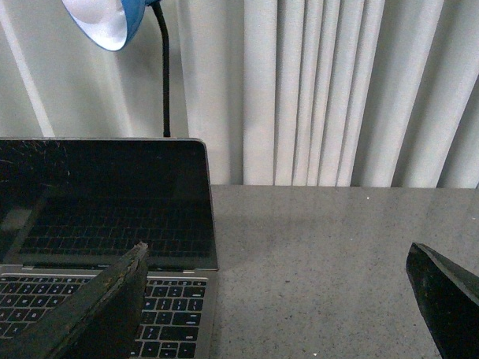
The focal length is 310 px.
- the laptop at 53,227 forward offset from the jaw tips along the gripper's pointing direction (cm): 22
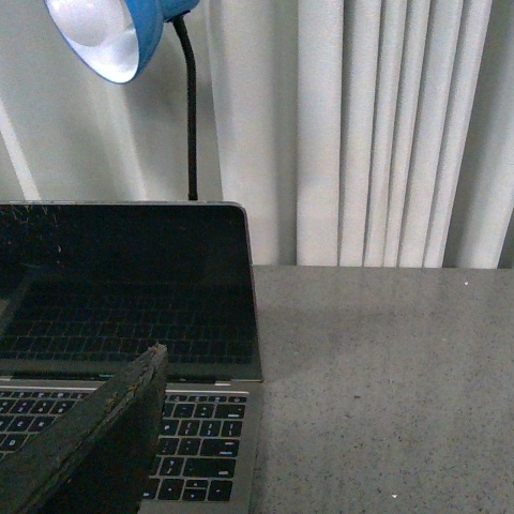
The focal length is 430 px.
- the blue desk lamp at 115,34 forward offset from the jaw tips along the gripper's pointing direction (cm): 32
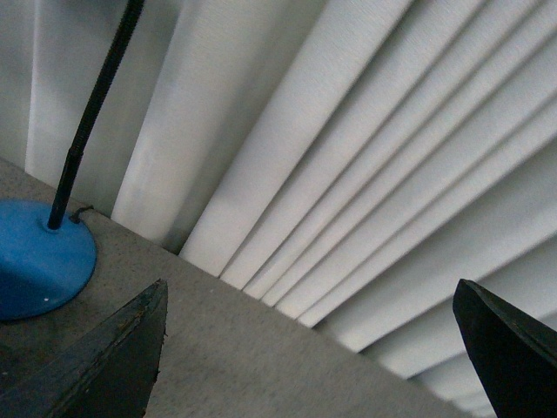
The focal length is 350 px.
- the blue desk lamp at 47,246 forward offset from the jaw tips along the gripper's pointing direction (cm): 21
